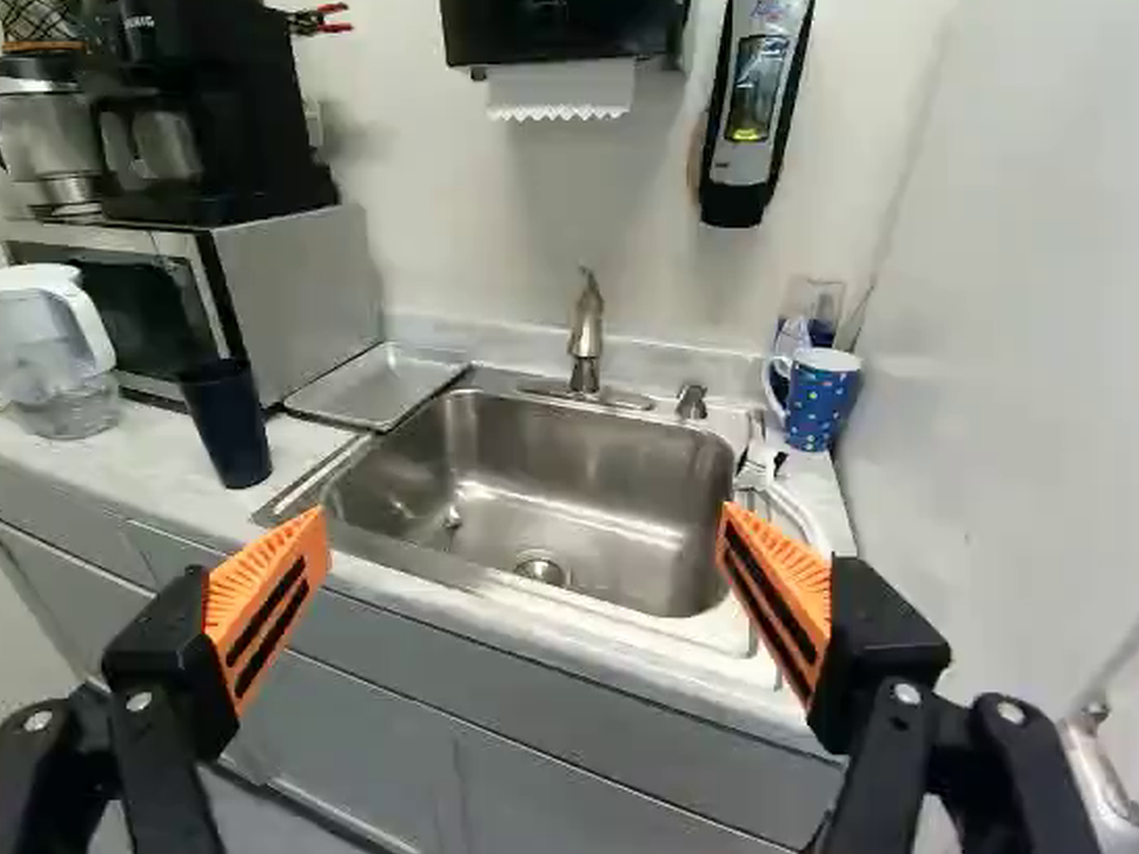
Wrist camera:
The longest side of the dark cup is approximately seventeen centimetres.
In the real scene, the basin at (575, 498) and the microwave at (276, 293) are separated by sixty-two centimetres, point to point.
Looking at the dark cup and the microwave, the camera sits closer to the dark cup.
